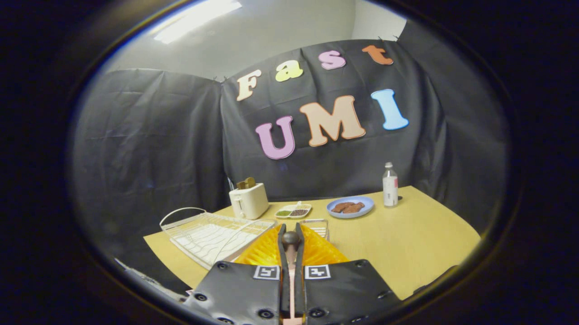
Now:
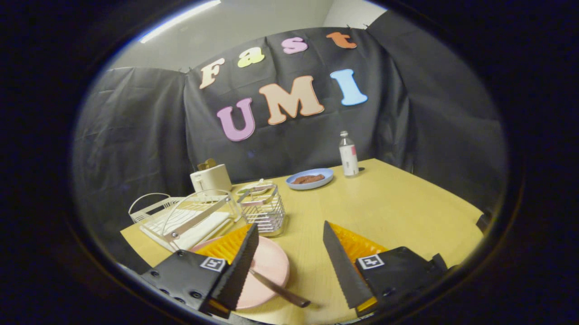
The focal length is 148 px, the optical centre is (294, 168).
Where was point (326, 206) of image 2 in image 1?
[366, 238]
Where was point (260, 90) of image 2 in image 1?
[301, 109]
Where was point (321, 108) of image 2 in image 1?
[362, 132]
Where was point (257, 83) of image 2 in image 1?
[297, 100]
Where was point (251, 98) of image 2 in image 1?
[291, 116]
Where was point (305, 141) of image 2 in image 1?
[346, 164]
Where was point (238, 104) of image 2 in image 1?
[278, 122]
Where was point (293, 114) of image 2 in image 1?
[334, 137]
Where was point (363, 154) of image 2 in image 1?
[401, 181]
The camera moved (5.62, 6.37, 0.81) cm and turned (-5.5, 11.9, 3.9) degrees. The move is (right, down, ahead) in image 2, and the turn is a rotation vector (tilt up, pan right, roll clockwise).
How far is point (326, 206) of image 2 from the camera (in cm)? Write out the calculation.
In image 1: (366, 238)
Lens distortion: too large to triangulate
Depth by eye: about 35.8 cm
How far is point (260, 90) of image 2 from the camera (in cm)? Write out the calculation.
In image 1: (301, 109)
Lens distortion: too large to triangulate
Depth by eye: about 85.0 cm
